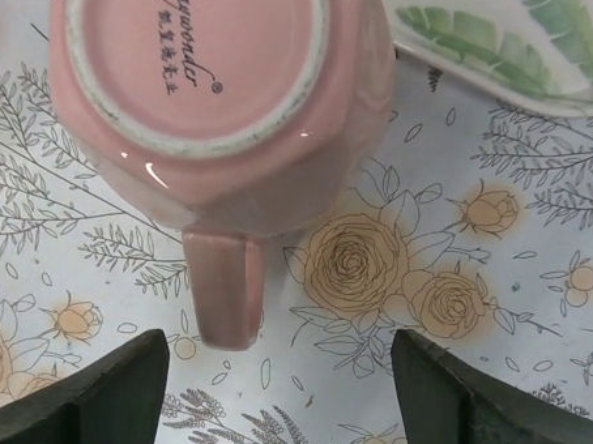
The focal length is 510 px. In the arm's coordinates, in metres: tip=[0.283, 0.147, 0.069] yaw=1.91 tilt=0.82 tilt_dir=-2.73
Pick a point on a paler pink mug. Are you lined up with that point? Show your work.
Paler pink mug: at (222, 86)
Spot straight below the gripper: (289, 318)
Error right in the picture ≈ -0.003 m
Error up in the picture ≈ 0.056 m
Picture right, in the arm's axes = (cos(yaw), sin(yaw)) = (cos(1.91), sin(1.91)) = (-0.333, 0.943)
Picture up, in the arm's axes = (-sin(yaw), cos(yaw)) = (-0.943, -0.333)
Move = error right · picture right + error up · picture up = -0.003 · (-0.333, 0.943) + 0.056 · (-0.943, -0.333) = (-0.052, -0.021) m
New position = tip + move = (0.283, 0.147) + (-0.052, -0.021) = (0.231, 0.126) m
Length of the move = √((-0.052)² + (-0.021)²) = 0.056 m
Lined up (within 0.02 m)? 0.056 ≥ 0.02, so no
